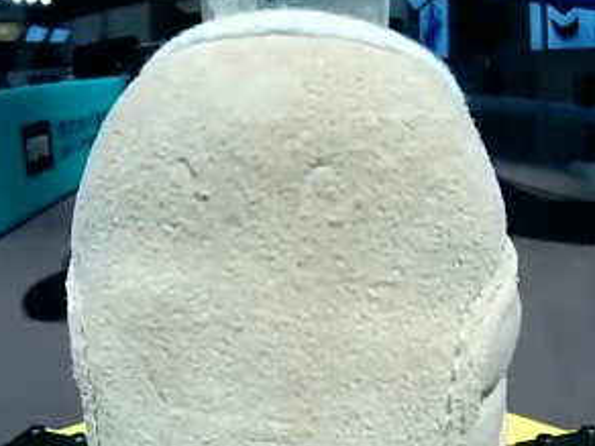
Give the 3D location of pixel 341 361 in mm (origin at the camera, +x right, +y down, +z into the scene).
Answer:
(5, 17, 51)

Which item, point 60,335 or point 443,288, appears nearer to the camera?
point 443,288

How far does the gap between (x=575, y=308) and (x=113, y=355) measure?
9.28 inches

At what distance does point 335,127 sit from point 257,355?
1.18 inches

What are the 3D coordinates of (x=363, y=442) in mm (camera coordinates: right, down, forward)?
(8, 28, 49)

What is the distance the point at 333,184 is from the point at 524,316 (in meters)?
0.20

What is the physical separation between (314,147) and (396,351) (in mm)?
27

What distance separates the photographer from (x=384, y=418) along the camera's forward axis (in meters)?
0.05

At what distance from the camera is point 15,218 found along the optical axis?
0.37 metres

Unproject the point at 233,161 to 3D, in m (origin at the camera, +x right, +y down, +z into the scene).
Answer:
(-0.008, -0.008, 0.053)

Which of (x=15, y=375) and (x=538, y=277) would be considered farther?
(x=538, y=277)

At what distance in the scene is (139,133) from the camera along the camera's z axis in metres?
0.06

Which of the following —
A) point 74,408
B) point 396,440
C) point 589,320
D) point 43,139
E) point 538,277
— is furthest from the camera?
point 43,139

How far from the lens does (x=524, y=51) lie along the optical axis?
3.74 meters

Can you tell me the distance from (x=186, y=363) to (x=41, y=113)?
0.47 metres

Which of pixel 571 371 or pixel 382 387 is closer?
pixel 382 387

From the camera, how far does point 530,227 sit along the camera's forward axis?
322 mm

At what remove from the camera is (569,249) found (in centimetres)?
27.7

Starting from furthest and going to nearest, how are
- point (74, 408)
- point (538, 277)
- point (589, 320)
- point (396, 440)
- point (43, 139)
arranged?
point (43, 139), point (538, 277), point (589, 320), point (74, 408), point (396, 440)

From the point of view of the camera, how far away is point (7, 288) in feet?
0.83

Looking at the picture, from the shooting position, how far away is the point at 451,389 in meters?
0.05

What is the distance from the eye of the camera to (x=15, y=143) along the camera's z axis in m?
0.37

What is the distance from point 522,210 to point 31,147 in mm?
503
